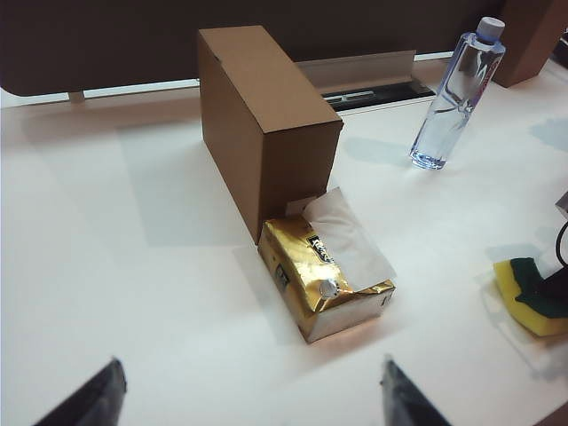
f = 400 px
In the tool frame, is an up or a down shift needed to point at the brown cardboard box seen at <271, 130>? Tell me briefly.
You'd move down.
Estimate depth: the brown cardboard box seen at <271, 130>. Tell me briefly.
I'd estimate 39.2 centimeters.
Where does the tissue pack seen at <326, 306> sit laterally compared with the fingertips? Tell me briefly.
It's 4.1 centimeters to the right.
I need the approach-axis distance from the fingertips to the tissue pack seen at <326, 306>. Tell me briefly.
24.0 centimeters forward.
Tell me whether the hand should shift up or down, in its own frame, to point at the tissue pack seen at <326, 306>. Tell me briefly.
You'd move down.
